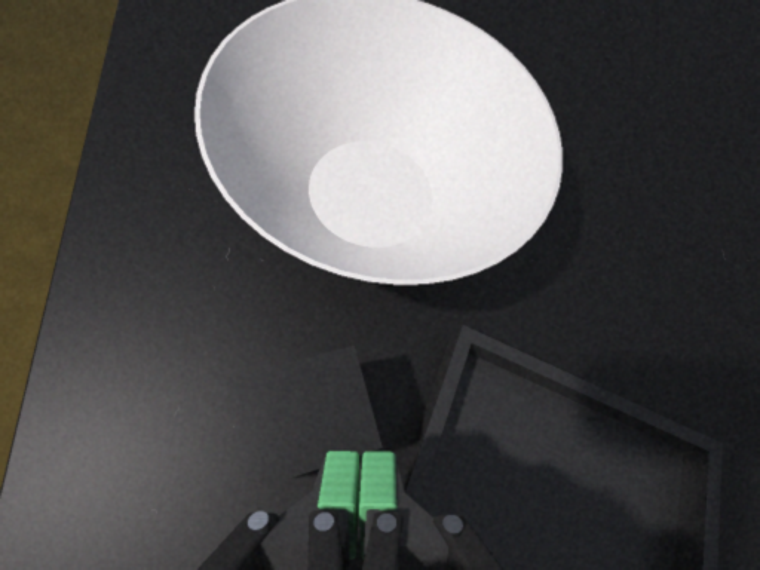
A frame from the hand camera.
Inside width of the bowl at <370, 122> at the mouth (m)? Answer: 0.163m
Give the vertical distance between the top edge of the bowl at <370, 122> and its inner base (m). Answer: 0.060m
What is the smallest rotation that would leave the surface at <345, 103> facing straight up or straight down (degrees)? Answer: 52 deg
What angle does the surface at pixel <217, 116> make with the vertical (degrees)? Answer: 32 deg
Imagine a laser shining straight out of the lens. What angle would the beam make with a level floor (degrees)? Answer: 66 deg
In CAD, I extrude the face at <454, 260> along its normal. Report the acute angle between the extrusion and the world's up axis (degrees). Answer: 55 deg
